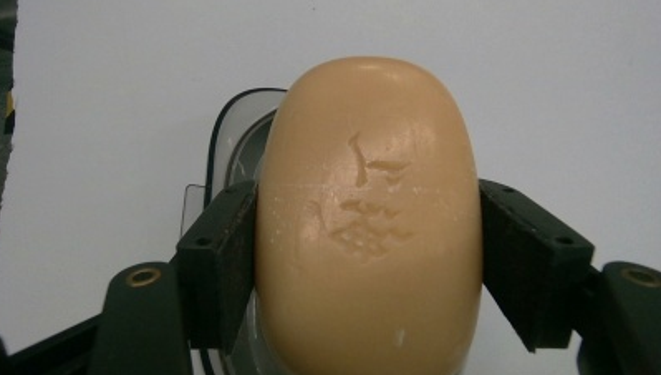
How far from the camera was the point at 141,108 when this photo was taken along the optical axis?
0.21m

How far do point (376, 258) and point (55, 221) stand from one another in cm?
18.4

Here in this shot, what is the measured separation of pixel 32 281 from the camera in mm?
169

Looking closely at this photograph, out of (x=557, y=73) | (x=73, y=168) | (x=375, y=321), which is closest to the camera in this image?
(x=375, y=321)

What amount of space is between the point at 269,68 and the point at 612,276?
0.677 ft

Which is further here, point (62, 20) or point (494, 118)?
point (62, 20)

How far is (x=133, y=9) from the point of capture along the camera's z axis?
0.820 ft

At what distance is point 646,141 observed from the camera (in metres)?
0.20

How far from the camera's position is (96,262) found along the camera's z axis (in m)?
0.17

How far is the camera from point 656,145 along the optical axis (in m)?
0.20

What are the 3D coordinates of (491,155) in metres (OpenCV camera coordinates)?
(0.089, -0.018, 0.200)

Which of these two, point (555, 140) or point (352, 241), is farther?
point (555, 140)

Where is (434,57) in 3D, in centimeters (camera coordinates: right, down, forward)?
(6.7, -8.4, 23.2)

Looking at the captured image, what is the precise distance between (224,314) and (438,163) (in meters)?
0.06

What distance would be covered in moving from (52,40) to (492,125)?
28.9 centimetres

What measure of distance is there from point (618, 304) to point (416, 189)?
0.132ft

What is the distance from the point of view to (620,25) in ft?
0.80

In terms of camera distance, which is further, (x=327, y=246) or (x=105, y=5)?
(x=105, y=5)

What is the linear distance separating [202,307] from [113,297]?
16 millimetres

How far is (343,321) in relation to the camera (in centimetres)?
7.6

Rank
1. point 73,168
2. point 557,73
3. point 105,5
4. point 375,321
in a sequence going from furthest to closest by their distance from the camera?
1. point 105,5
2. point 557,73
3. point 73,168
4. point 375,321

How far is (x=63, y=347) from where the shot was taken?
61mm

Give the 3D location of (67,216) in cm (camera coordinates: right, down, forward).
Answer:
(-13.6, 1.5, 18.3)
